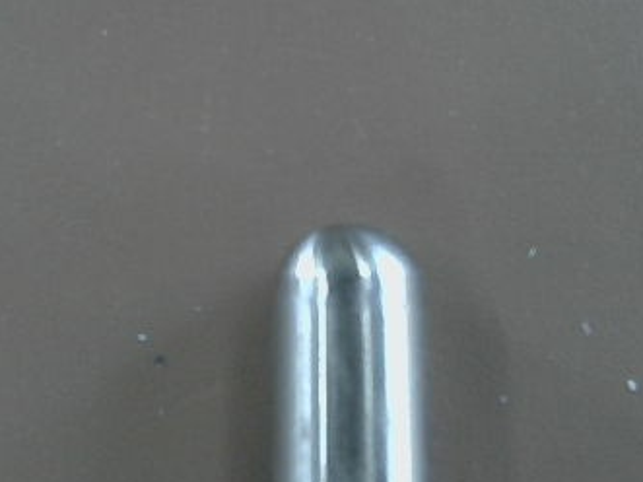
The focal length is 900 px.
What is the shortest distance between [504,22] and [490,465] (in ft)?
0.249

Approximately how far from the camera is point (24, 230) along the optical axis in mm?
157

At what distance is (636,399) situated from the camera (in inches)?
6.11

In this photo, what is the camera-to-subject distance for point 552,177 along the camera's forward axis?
157mm

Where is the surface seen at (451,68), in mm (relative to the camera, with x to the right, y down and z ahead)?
(23, -30, 158)

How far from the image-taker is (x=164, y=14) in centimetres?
15.9

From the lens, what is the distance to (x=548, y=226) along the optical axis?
157 mm

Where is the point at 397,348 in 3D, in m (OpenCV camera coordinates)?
(0.013, 0.018, 0.153)

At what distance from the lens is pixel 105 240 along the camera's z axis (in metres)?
0.157

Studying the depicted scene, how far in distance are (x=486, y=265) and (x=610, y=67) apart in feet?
0.134

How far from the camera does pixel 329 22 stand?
0.159m

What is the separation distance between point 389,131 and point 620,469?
68 mm

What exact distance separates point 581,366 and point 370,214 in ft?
0.143

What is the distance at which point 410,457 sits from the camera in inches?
6.00

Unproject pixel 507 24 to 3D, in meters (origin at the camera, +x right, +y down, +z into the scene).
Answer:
(0.033, -0.038, 0.158)

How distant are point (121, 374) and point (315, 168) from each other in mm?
49

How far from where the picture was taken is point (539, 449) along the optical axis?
15.5 cm
